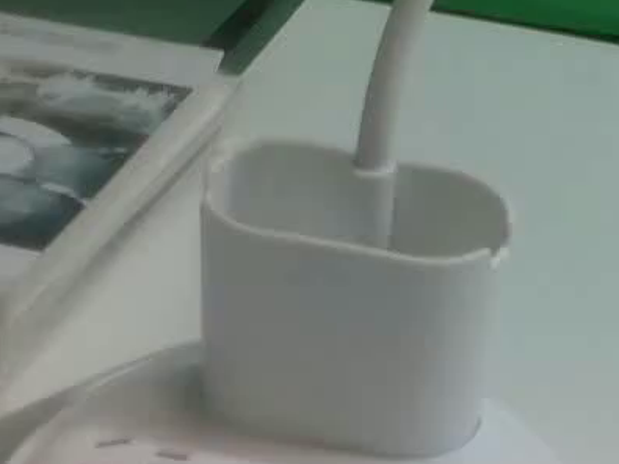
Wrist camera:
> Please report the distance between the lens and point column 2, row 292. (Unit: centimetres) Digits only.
37.7
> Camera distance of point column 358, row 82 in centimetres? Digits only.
54.0
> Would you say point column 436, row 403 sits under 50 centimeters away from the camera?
Yes.
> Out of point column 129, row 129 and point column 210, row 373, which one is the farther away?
point column 129, row 129
